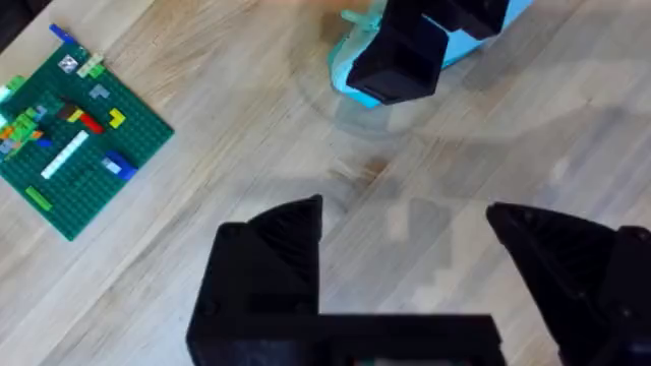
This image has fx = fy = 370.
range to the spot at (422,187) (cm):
40
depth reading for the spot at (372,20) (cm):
32
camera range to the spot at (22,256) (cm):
39
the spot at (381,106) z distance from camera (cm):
41
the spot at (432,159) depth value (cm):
40
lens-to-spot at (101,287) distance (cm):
39
